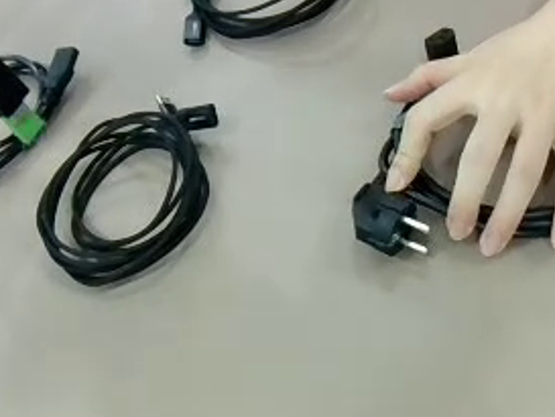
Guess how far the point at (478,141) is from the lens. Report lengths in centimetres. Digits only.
41.0

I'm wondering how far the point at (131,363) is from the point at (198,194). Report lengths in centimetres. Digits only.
12.8

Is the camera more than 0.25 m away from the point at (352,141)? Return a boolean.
True

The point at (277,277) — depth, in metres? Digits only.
0.479

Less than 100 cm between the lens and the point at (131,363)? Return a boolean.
True

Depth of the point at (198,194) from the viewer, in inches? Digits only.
20.6

